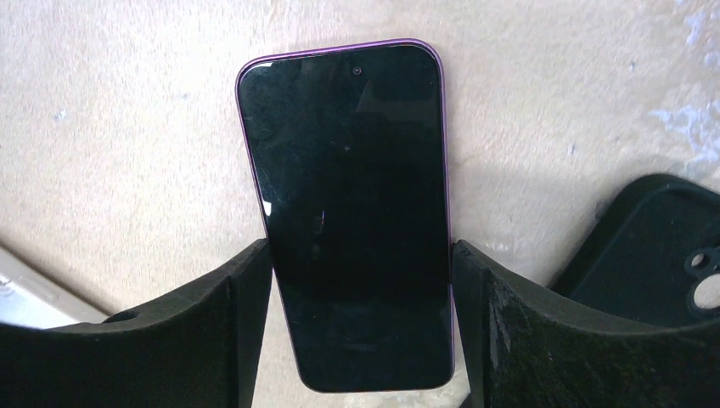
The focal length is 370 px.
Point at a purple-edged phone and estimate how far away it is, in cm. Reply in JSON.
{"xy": [340, 105], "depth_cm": 12.6}
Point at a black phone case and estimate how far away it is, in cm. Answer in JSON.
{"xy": [641, 263], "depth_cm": 14.1}
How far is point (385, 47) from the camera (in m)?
0.12
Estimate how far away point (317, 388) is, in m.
0.17
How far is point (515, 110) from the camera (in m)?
0.13
